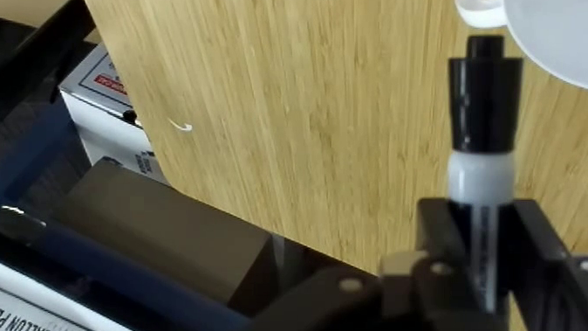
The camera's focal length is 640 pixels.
Q1. Q: distance between the marker at <485, 104> and point <283, 79>, in centimeters? No need to be exact.
A1. Approx. 30 centimetres.

Q2. How far do you reckon point <331, 91> is from point <503, 118>, in centimeters? No need to be exact.
A2. Approx. 28 centimetres.

Q3. In terms of distance to the camera, which is greater: point <331, 91> or the marker at <485, 104>?
A3. Point <331, 91>.

Q4. which is deeper point <319, 31> or point <78, 251>
A4. Point <78, 251>.

Q5. From where this photo was taken, how far away is point <283, 79>, in centimeters? No need to be exact.
A5. Approx. 44 centimetres.

